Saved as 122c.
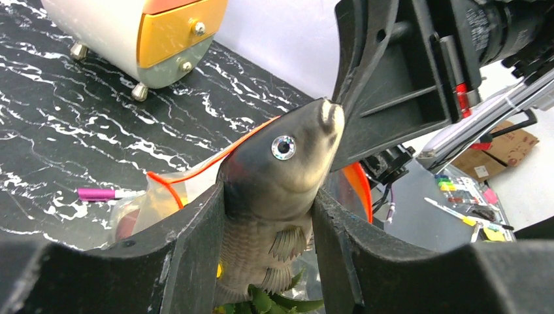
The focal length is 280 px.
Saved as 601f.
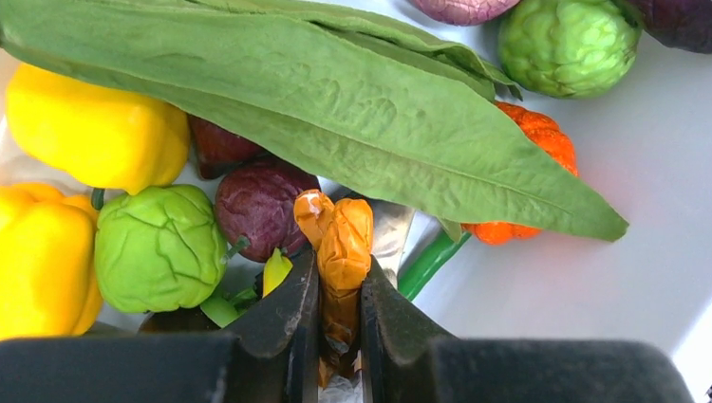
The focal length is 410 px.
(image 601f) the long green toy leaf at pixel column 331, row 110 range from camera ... 16.5 cm
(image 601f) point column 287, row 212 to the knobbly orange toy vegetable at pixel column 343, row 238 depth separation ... 8.9 cm
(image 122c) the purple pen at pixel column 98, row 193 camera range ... 35.4 cm
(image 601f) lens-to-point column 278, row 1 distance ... 16.3 cm
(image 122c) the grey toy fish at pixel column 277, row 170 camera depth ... 11.9 cm
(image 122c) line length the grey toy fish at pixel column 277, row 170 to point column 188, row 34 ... 41.2 cm
